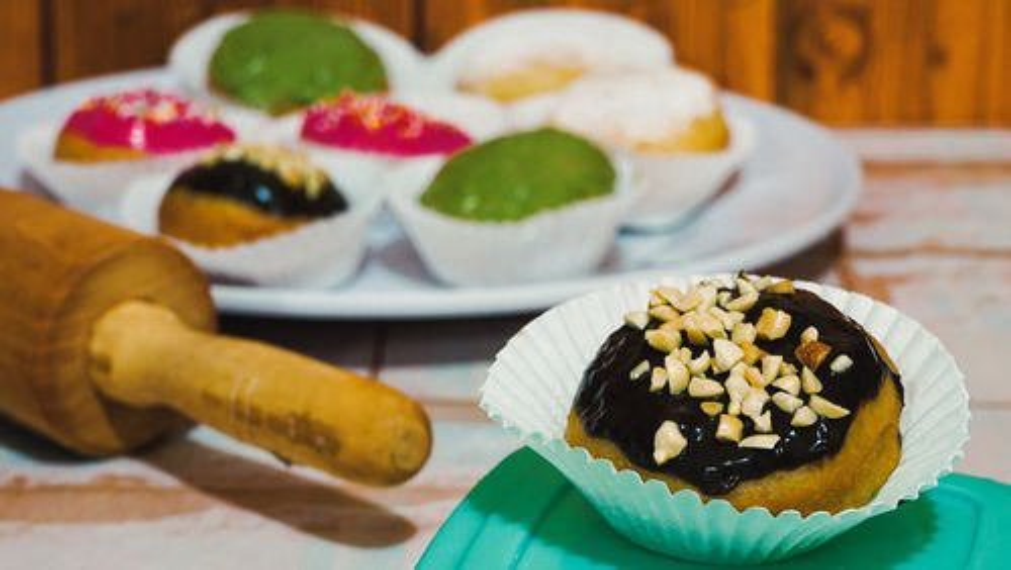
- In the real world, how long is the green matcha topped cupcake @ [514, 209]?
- 0.075m
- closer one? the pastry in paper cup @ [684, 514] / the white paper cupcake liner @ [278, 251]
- the pastry in paper cup
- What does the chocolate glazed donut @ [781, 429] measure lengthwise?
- 0.073m
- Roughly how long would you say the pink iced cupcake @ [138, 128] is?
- 0.058m
